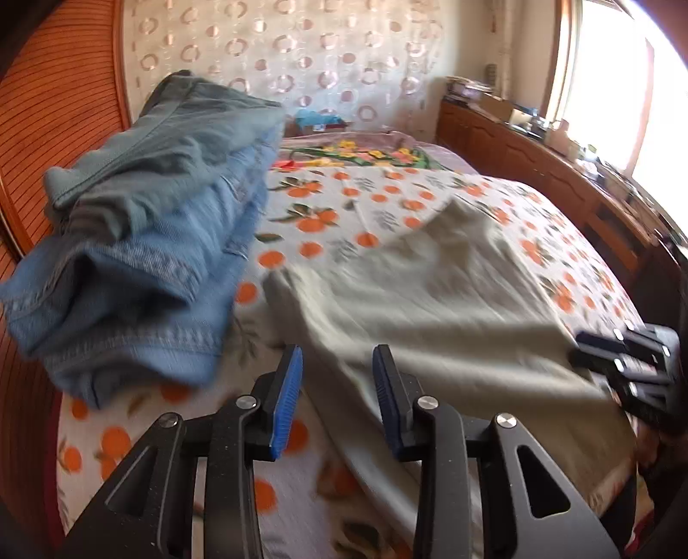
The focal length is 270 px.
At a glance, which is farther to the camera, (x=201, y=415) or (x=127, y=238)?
(x=201, y=415)

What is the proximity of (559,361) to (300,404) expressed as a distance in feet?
0.624

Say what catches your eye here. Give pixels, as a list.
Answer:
- wooden cabinet (559, 172)

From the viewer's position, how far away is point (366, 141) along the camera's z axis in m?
1.147

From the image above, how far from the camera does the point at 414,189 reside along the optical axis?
12.64 inches

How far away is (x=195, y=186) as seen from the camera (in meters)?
0.116

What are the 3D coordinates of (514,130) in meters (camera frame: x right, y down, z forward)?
(1.141, -1.015, 1.197)

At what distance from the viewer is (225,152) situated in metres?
0.134

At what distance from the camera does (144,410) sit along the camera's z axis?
119mm

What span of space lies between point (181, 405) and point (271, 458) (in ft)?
0.320

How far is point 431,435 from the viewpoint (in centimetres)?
6.4

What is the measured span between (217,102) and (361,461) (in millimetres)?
294

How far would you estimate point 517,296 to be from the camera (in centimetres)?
17.4

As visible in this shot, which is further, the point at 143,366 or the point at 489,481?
the point at 143,366

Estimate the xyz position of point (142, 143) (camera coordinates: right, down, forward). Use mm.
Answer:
(-132, -98, 124)

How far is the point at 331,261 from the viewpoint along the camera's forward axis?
8.60 inches

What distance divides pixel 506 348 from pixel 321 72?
1.992 metres

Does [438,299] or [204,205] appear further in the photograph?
[438,299]
